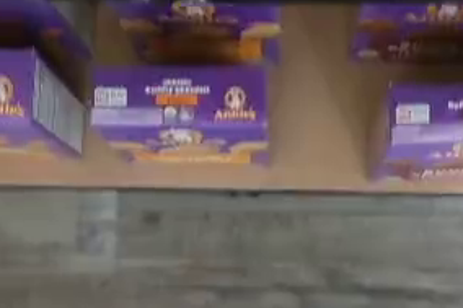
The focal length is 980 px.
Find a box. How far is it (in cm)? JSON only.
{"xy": [158, 114], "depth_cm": 75.7}
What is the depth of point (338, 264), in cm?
99.6
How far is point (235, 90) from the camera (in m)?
0.756
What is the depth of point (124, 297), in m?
1.004
